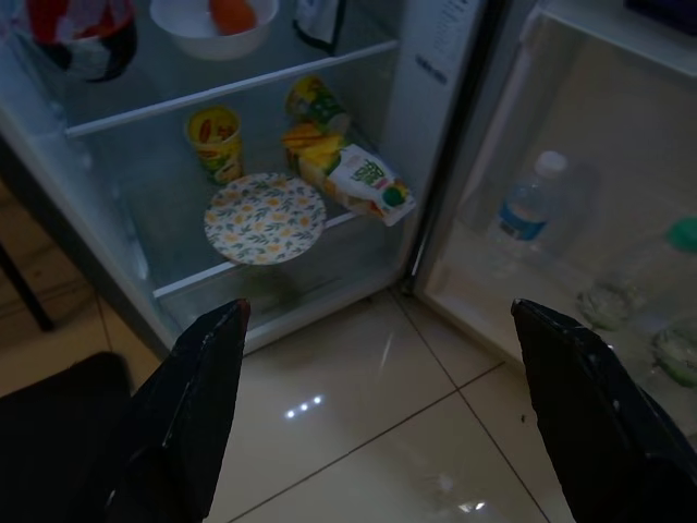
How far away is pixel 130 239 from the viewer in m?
0.522

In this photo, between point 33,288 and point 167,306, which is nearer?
point 167,306

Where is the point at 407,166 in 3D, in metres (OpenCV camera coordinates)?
(0.080, -0.130, 0.574)

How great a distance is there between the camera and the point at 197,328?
0.087 m

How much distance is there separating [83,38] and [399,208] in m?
0.360

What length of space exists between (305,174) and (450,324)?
382 mm

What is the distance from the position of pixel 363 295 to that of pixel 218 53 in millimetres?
453

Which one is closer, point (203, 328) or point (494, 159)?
point (203, 328)

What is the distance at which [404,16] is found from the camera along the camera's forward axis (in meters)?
0.462

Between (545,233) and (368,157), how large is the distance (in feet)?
0.737

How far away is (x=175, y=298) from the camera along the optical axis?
0.517m

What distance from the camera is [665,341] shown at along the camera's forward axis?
41.0 centimetres

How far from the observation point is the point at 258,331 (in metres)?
0.679

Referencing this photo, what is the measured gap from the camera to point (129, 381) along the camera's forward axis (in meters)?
0.722

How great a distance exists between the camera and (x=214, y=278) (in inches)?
20.38

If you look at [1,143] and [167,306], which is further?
[167,306]

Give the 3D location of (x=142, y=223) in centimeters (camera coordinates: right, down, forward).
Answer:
(-26.4, -5.2, 55.5)
